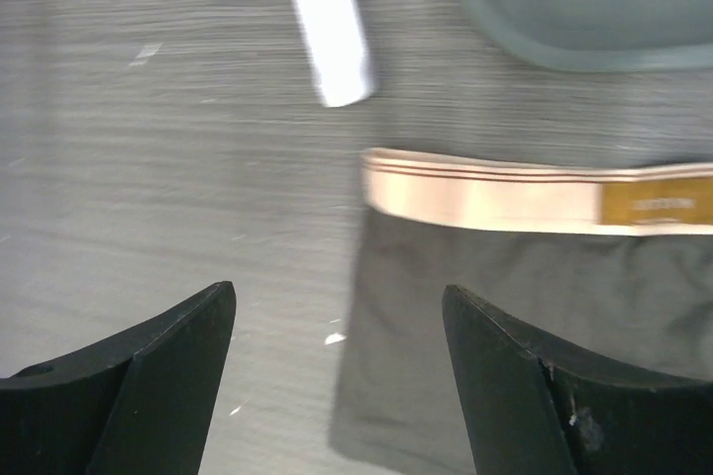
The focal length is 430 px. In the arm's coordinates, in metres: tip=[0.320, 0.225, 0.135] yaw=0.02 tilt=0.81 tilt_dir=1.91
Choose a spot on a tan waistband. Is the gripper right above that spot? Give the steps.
Tan waistband: at (694, 198)
Spot straight below the gripper: (402, 249)
Gap right in the picture ~ 0.142 m
Gap up in the picture ~ 0.032 m
Picture right, in the arm's axes = (cos(yaw), sin(yaw)) = (cos(0.02), sin(0.02)) = (1.000, 0.020)
Picture up, in the arm's axes = (-sin(yaw), cos(yaw)) = (-0.020, 1.000)
Move = gap right * picture right + gap up * picture up = 0.142 * (1.000, 0.020) + 0.032 * (-0.020, 1.000) = (0.141, 0.035) m
Target = tip + move = (0.320, 0.225) + (0.141, 0.035) = (0.461, 0.260) m
Distance to move = sqrt(0.141**2 + 0.035**2) = 0.145 m
Lined up (within 0.02 m)? 0.145 >= 0.02, so no
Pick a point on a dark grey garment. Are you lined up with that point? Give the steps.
Dark grey garment: at (657, 299)
Spot straight below the gripper: (402, 249)
Gap right in the picture ~ 0.140 m
Gap up in the picture ~ -0.023 m
Picture right, in the arm's axes = (cos(yaw), sin(yaw)) = (cos(0.02), sin(0.02)) = (1.000, 0.020)
Picture up, in the arm's axes = (-sin(yaw), cos(yaw)) = (-0.020, 1.000)
Move = gap right * picture right + gap up * picture up = 0.140 * (1.000, 0.020) + (-0.023) * (-0.020, 1.000) = (0.140, -0.020) m
Target = tip + move = (0.320, 0.225) + (0.140, -0.020) = (0.460, 0.205) m
Distance to move = sqrt(0.140**2 + (-0.020)**2) = 0.141 m
Lined up (within 0.02 m)? 0.141 >= 0.02, so no
